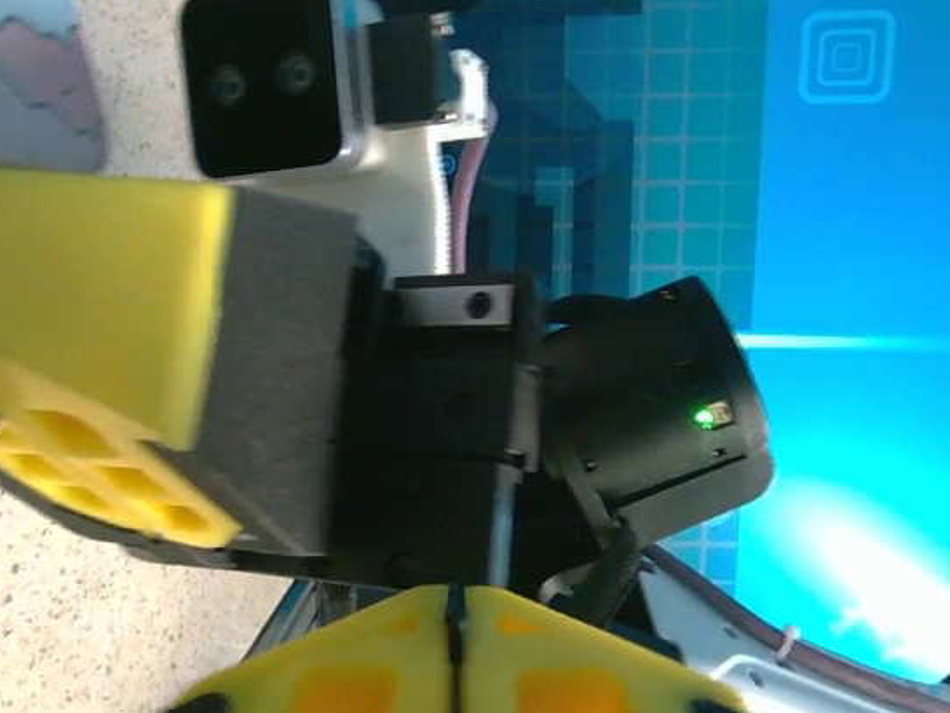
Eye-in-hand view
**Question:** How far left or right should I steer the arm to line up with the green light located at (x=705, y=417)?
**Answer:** right: 6.8 centimetres

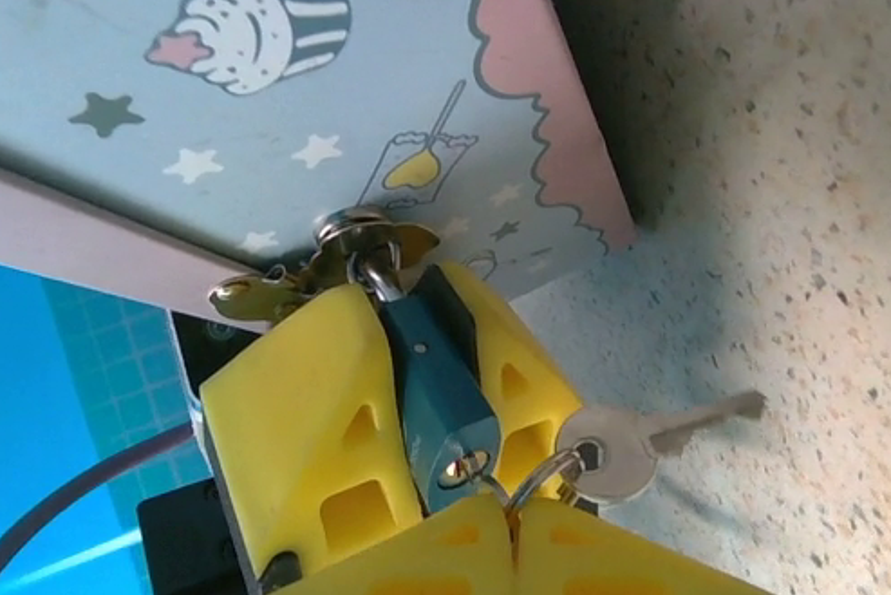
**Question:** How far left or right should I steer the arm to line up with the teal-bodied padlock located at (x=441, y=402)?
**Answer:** left: 1.0 centimetres

